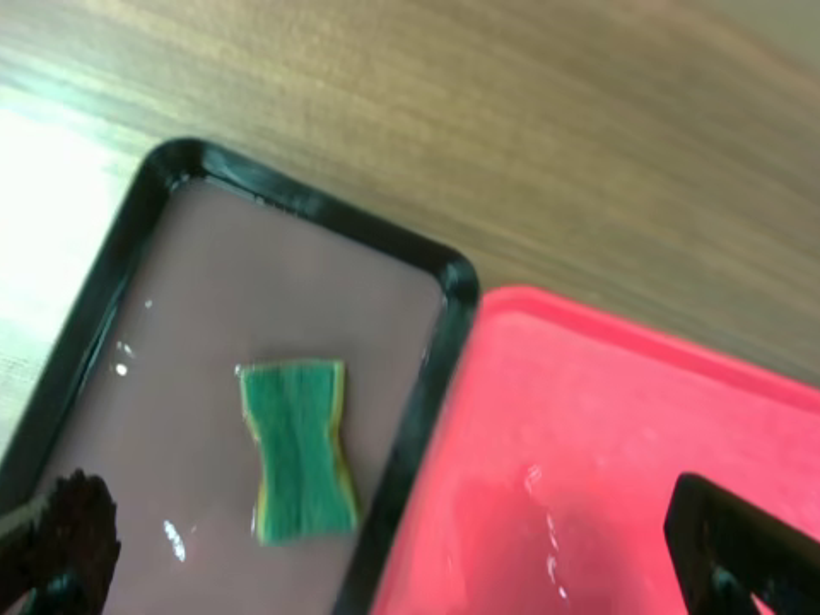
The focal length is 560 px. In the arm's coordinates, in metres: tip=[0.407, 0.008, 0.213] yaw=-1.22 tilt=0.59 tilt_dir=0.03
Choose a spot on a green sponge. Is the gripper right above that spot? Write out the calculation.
Green sponge: at (299, 448)
Going straight down, the gripper lands at: (312, 412)
Gap right in the picture ≈ -0.006 m
Gap up in the picture ≈ -0.019 m
Picture right, in the arm's axes = (cos(yaw), sin(yaw)) = (cos(-1.22), sin(-1.22)) = (0.344, -0.939)
Picture up, in the arm's axes = (-sin(yaw), cos(yaw)) = (0.939, 0.344)
Move = gap right × picture right + gap up × picture up = -0.006 × (0.344, -0.939) + (-0.019) × (0.939, 0.344) = (-0.020, -0.001) m
Goal = tip + move = (0.407, 0.008) + (-0.020, -0.001) = (0.387, 0.007) m
Length of the move = √((-0.020)² + (-0.001)²) = 0.02002 m
Lined up (within 0.02 m)? 0.02002 ≥ 0.02, so no
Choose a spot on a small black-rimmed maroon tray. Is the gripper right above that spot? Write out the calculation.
Small black-rimmed maroon tray: at (187, 272)
Going straight down, the gripper lands at: (312, 412)
Gap right in the picture ≈ -0.069 m
Gap up in the picture ≈ 0.074 m
Picture right, in the arm's axes = (cos(yaw), sin(yaw)) = (cos(-1.22), sin(-1.22)) = (0.344, -0.939)
Picture up, in the arm's axes = (-sin(yaw), cos(yaw)) = (0.939, 0.344)
Move = gap right × picture right + gap up × picture up = -0.069 × (0.344, -0.939) + 0.074 × (0.939, 0.344) = (0.046, 0.090) m
Goal = tip + move = (0.407, 0.008) + (0.046, 0.090) = (0.453, 0.098) m
Length of the move = √(0.046² + 0.090²) = 0.101 m
Lined up (within 0.02 m)? 0.101 ≥ 0.02, so no
